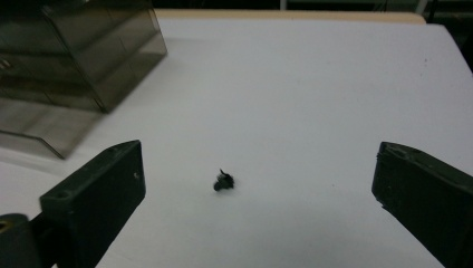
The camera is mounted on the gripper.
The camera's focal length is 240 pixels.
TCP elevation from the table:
3 inches
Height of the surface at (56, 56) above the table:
3 inches
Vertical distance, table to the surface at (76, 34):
3 inches
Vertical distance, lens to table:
6 inches
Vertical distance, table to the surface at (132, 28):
2 inches
